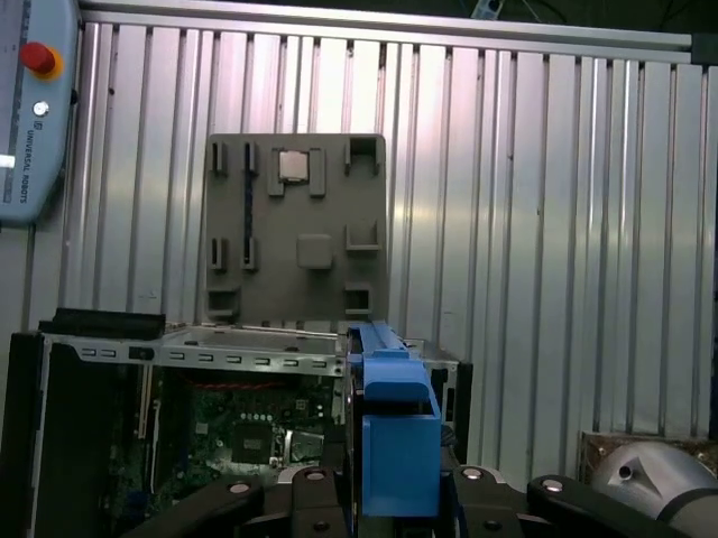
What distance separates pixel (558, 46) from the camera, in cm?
53.9 cm
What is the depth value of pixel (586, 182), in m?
0.538 m
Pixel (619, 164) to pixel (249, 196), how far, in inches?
17.7 in
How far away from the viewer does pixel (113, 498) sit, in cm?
48.7 cm
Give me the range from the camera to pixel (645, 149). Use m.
0.542 m
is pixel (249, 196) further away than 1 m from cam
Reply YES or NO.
NO
